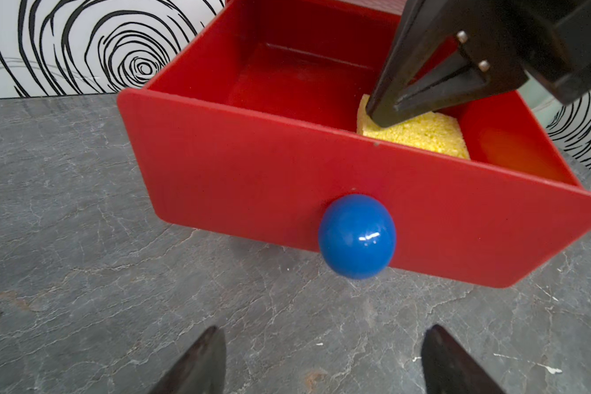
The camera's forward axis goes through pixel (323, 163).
From the spot where the gripper fingertips meet, where is the blue knob? I want three numbers in centimetres, along the camera axes x right, y up, z backward. -> (1.3, 3.0, -1.7)
where is the yellow sponge relative to the camera? answer as x, y, z in centimetres, using x right, y up, z backward. -> (7.3, 2.3, -19.7)
